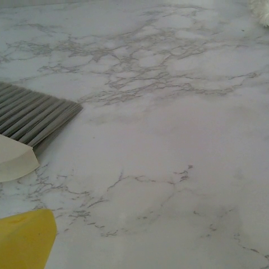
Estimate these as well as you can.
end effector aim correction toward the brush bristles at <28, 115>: 5 inches to the left, 0 inches up
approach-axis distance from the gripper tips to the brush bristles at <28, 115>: 5 inches
